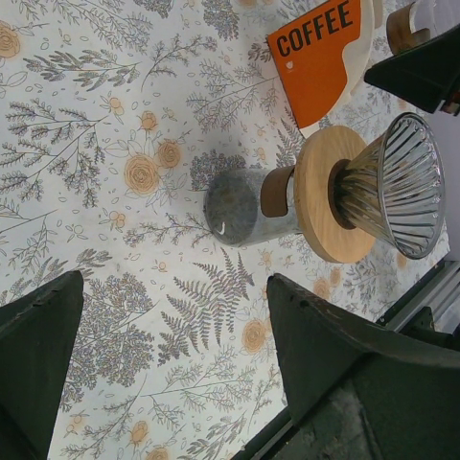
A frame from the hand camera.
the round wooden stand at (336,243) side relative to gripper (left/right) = right
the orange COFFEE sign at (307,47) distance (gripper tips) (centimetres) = 40.6
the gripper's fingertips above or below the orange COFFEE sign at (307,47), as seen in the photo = below
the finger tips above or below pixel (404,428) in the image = above
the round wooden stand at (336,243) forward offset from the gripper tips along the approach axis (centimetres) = 11.3
